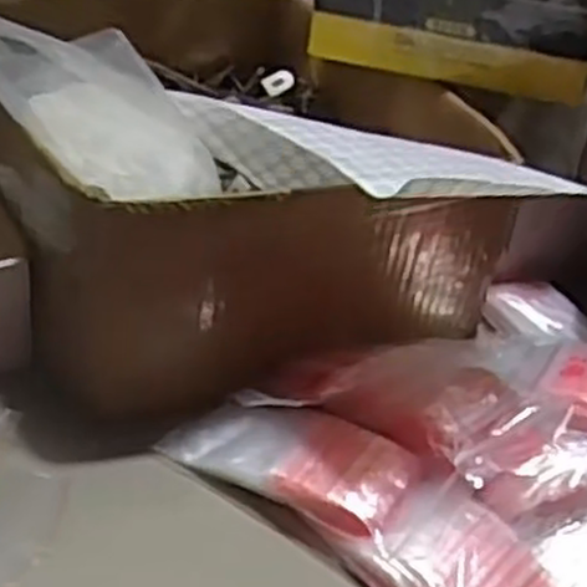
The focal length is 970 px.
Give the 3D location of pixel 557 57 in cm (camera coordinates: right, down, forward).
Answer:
(15.8, -14.0, 60.7)

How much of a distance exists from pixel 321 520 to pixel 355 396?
0.222 feet

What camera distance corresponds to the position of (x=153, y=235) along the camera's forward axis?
1.492 feet

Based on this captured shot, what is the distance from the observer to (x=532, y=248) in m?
0.648

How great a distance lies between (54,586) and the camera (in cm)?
39.1

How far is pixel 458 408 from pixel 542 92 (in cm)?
25.3

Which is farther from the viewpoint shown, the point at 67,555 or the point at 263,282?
the point at 263,282

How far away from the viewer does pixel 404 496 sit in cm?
43.4

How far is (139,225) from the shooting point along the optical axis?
443 millimetres

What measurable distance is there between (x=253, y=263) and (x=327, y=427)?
92 mm

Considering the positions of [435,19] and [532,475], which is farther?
[435,19]

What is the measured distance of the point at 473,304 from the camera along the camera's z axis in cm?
57.7

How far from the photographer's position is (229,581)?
1.315 ft

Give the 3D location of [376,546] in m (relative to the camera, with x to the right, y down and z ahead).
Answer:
(0.036, 0.109, 0.413)

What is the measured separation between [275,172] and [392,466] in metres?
0.216

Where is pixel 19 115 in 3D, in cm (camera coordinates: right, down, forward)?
(-13.1, -8.4, 47.0)

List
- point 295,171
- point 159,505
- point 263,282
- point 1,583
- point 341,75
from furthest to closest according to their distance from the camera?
point 341,75, point 295,171, point 263,282, point 159,505, point 1,583

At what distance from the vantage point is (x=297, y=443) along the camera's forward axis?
0.460 metres

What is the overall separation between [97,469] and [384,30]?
1.097 feet

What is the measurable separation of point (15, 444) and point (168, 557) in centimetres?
10.5

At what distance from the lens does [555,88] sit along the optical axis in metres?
0.616

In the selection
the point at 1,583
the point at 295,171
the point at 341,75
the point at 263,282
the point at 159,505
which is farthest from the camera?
the point at 341,75
